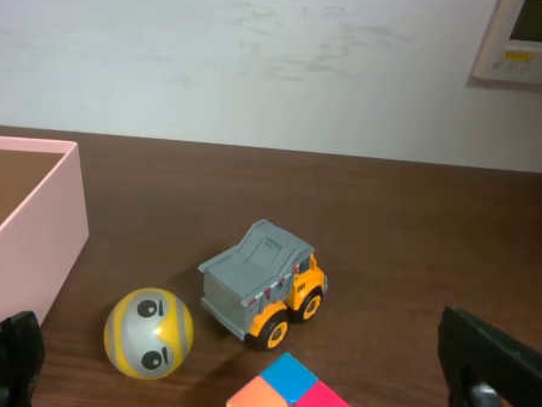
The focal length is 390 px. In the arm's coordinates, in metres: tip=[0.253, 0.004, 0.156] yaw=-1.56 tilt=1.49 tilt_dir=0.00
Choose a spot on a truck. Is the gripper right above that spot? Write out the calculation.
Truck: pixel (266, 281)
Going straight down, the gripper lands: below the image
Offset right in the image ≈ 0.033 m
Offset up in the image ≈ 0.134 m
Image right, in the arm's axes = (cos(yaw), sin(yaw)) = (cos(-1.56), sin(-1.56)) = (0.011, -1.000)
Image up, in the arm's axes = (-sin(yaw), cos(yaw)) = (1.000, 0.011)
Move = offset right · image right + offset up · image up = 0.033 · (0.011, -1.000) + 0.134 · (1.000, 0.011) = (0.134, -0.032) m
Target = tip + move = (0.253, 0.004) + (0.134, -0.032) = (0.387, -0.028) m
Distance to move = √(0.134² + (-0.032)²) = 0.138 m
Lined up (within 0.02 m)? 0.138 ≥ 0.02, so no
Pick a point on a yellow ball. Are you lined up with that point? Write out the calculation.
Yellow ball: pixel (150, 325)
Going straight down, the gripper lands: below the image
Offset right in the image ≈ -0.040 m
Offset up in the image ≈ 0.100 m
Image right, in the arm's axes = (cos(yaw), sin(yaw)) = (cos(-1.56), sin(-1.56)) = (0.011, -1.000)
Image up, in the arm's axes = (-sin(yaw), cos(yaw)) = (1.000, 0.011)
Move = offset right · image right + offset up · image up = -0.040 · (0.011, -1.000) + 0.100 · (1.000, 0.011) = (0.100, 0.041) m
Target = tip + move = (0.253, 0.004) + (0.100, 0.041) = (0.353, 0.045) m
Distance to move = √(0.100² + 0.041²) = 0.108 m
Lined up (within 0.02 m)? 0.108 ≥ 0.02, so no
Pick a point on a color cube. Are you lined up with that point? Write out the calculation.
Color cube: pixel (285, 387)
Going straight down, the gripper lands: below the image
Offset right in the image ≈ 0.041 m
Offset up in the image ≈ 0.067 m
Image right, in the arm's axes = (cos(yaw), sin(yaw)) = (cos(-1.56), sin(-1.56)) = (0.011, -1.000)
Image up, in the arm's axes = (-sin(yaw), cos(yaw)) = (1.000, 0.011)
Move = offset right · image right + offset up · image up = 0.041 · (0.011, -1.000) + 0.067 · (1.000, 0.011) = (0.067, -0.040) m
Target = tip + move = (0.253, 0.004) + (0.067, -0.040) = (0.320, -0.036) m
Distance to move = √(0.067² + (-0.040)²) = 0.078 m
Lined up (within 0.02 m)? 0.078 ≥ 0.02, so no
